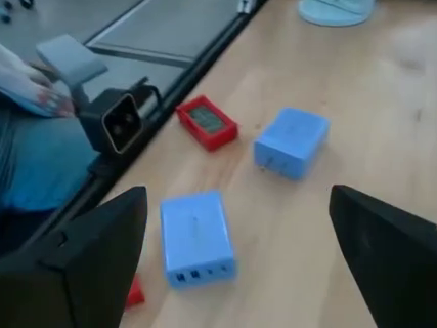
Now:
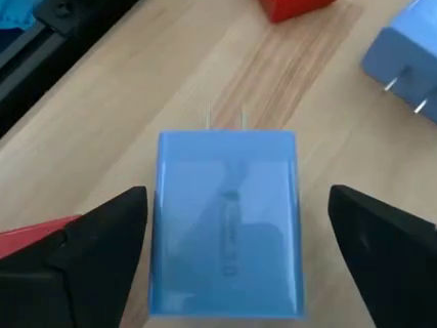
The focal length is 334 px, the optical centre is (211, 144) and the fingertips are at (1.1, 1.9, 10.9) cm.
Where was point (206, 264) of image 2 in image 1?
[187, 245]
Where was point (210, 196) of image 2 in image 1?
[185, 220]
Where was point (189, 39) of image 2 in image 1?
[169, 167]
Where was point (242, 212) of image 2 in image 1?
[200, 223]
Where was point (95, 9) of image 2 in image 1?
[119, 162]
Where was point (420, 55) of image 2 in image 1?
[273, 151]
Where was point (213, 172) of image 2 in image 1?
[185, 212]
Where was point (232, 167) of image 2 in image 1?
[193, 209]
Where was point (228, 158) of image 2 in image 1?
[191, 206]
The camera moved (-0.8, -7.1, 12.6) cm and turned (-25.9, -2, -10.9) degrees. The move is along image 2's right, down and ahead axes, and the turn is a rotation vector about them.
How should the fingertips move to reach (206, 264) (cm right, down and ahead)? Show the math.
Same point in image 1: (187, 245)
Lens distortion: small
With the camera's turn undone = (187, 245) rotated by (25.9, 2, 10.9) degrees = (196, 86)
Parallax in y = 86 - 264 = -178 px
Pixels from centre = 86 - 144 = -58 px
Depth = (focal length · move down - pixels from centre · move ahead) / parallax = (334 · (-7.1) - (-58) · 12.6) / (-178) = (-2371.4 - (-730.8)) / (-178) = -1640.6 / (-178) = 9.2 cm
Right of the camera = (x - centre x) · depth / focal length = (206 - 211) · 9.2 / 334 = -0.1 cm
Down from the camera = (y - centre y) · depth / focal length = (264 - 144) · 9.2 / 334 = 3.3 cm
Offset = (right, down, depth) - fingertips = (-0.1, 3.3, 9.2) - (1.1, 1.9, 10.9) = (-1.2, 1.4, -1.7) cm
If I closed now, would that point be between the fingertips? yes
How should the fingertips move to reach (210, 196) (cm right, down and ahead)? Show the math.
Same point in image 1: (185, 220)
Lens distortion: small
With the camera's turn undone = (185, 220) rotated by (25.9, 2, 10.9) degrees = (197, 62)
Parallax in y = 62 - 196 = -134 px
Pixels from centre = 62 - 144 = -82 px
Depth = (focal length · move down - pixels from centre · move ahead) / parallax = (334 · (-7.1) - (-82) · 12.6) / (-134) = (-2371.4 - (-1033.2)) / (-134) = -1338.2 / (-134) = 10.0 cm
Right of the camera = (x - centre x) · depth / focal length = (210 - 211) · 10.0 / 334 = 0.0 cm
Down from the camera = (y - centre y) · depth / focal length = (196 - 144) · 10.0 / 334 = 1.6 cm
Offset = (right, down, depth) - fingertips = (0.0, 1.6, 10.0) - (1.1, 1.9, 10.9) = (-1.1, -0.3, -0.9) cm
If I closed now, would that point be between the fingertips? yes
